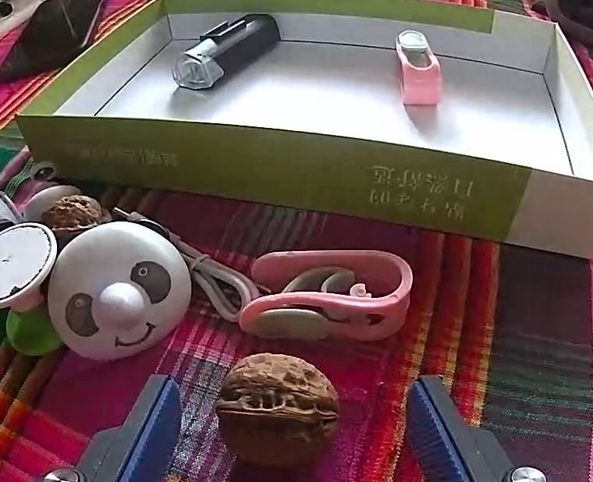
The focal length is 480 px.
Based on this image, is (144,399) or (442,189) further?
(442,189)

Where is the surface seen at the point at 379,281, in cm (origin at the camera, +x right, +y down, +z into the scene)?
(2.5, 1.2, 14.1)

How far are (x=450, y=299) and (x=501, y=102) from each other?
13.0cm

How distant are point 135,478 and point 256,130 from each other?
0.376 ft

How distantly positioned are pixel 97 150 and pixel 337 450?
0.147 m

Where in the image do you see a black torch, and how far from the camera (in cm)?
(227, 50), 23.9 cm

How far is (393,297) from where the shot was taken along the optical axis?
0.426ft

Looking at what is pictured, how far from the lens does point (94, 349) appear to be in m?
0.133

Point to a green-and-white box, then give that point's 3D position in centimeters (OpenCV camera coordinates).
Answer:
(278, 167), at (-0.6, -2.6, 16.7)

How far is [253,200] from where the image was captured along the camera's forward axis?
182 millimetres

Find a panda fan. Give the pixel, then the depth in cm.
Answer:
[118,295], 13.1 cm

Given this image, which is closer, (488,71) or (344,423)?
(344,423)

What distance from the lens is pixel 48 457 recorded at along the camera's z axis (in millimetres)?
118

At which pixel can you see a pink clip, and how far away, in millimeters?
[332, 292], 140 millimeters

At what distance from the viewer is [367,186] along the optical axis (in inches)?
6.36

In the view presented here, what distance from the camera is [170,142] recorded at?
17.2cm

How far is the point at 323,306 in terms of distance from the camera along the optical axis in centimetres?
13.2

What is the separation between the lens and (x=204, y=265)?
0.505ft

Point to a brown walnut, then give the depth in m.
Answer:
(278, 420), 0.106 m

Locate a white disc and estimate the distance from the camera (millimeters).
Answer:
[12, 267], 128 millimeters

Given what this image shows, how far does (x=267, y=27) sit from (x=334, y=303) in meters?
0.194

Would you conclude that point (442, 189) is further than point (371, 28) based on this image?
No

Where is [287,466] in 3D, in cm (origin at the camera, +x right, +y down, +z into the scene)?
(-0.2, 5.8, 11.3)
